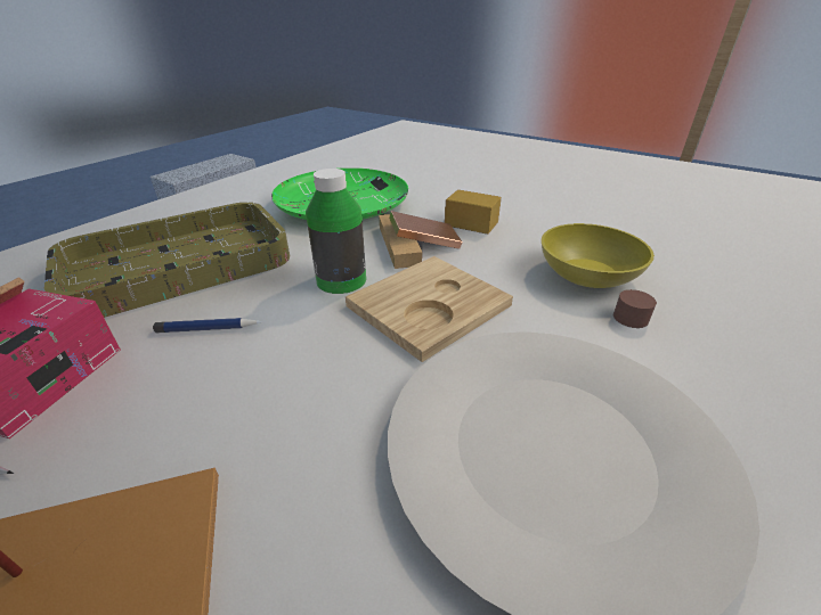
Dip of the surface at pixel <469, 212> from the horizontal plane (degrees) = 90
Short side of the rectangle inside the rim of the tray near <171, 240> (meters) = 0.133
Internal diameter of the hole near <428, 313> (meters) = 0.047
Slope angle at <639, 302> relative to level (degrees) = 2
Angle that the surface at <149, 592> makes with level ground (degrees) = 0
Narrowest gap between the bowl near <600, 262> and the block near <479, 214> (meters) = 0.085
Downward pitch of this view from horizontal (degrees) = 35
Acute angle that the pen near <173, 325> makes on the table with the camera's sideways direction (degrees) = 5
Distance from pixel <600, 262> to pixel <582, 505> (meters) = 0.320
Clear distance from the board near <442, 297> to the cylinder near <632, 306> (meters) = 0.099
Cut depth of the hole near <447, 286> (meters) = 0.006
